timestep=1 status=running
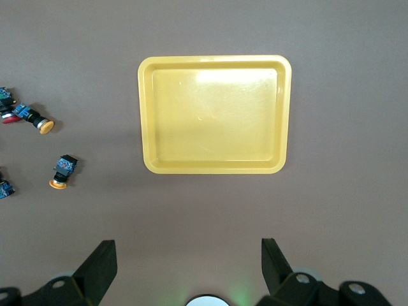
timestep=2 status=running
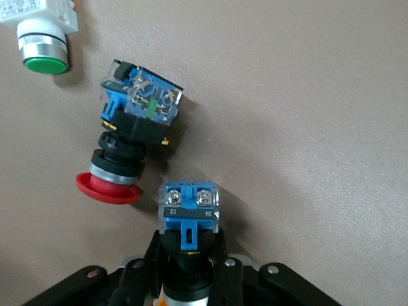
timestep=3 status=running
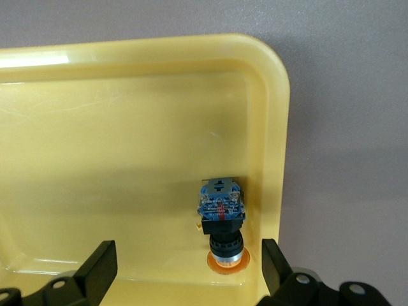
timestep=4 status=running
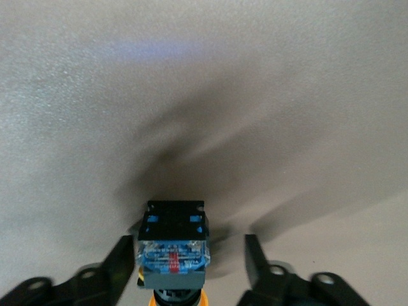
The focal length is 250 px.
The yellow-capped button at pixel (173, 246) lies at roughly twelve centimetres from the camera.
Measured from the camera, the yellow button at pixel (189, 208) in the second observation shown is twelve centimetres away.
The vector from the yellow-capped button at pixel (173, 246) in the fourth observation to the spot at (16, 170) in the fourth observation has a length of nine centimetres.
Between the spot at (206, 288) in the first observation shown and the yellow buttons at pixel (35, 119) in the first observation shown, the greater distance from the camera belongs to the spot at (206, 288) in the first observation shown.
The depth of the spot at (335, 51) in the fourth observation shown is ten centimetres.
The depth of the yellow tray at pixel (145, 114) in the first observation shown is fifty-six centimetres.
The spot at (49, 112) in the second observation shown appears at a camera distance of eighteen centimetres.
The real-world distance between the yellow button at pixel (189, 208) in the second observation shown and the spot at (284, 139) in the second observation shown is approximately seven centimetres.
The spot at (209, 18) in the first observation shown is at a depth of fifty-three centimetres.
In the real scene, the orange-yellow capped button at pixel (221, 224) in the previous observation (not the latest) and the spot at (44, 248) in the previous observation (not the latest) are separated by twenty-two centimetres, point to point.
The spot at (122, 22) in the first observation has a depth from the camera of fifty-four centimetres.
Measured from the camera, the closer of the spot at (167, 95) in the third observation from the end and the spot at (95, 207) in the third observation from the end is the spot at (167, 95) in the third observation from the end.
